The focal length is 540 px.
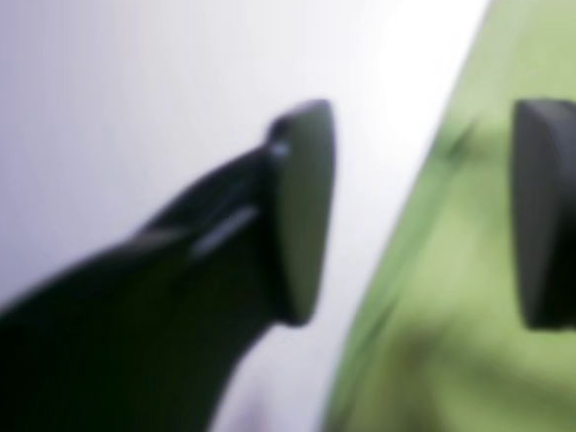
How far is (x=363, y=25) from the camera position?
238 millimetres

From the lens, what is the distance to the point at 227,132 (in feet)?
0.794

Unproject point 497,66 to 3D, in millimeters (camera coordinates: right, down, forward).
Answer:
(92, -67, 223)

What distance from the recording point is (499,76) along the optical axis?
0.729 feet

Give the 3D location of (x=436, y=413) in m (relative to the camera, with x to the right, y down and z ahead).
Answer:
(0.058, 0.077, 0.209)

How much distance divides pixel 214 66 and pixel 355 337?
0.432 ft

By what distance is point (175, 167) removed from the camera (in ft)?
0.798

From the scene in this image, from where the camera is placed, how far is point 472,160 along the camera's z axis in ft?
0.714

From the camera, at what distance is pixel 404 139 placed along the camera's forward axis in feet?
0.735

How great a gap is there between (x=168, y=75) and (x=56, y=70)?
0.047m

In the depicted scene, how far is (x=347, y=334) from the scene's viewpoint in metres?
0.218

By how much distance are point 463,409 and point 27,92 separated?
22.4cm

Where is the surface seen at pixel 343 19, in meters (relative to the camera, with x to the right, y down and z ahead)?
(0.025, -0.089, 0.240)

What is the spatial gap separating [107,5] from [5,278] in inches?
4.82

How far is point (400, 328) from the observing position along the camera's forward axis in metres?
0.215

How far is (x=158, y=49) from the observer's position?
25.5cm

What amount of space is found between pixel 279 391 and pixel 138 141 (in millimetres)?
119

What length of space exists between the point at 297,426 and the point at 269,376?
2.2cm
